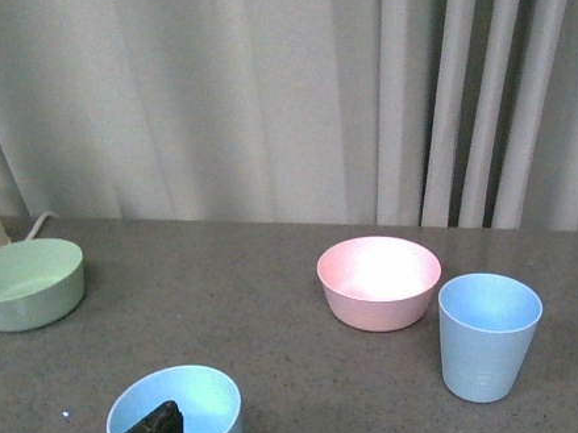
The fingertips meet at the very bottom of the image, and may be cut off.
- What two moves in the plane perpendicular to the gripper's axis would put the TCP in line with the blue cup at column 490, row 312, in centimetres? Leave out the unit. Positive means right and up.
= 10.4, -16.1
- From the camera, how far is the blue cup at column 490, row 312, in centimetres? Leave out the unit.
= 43.6
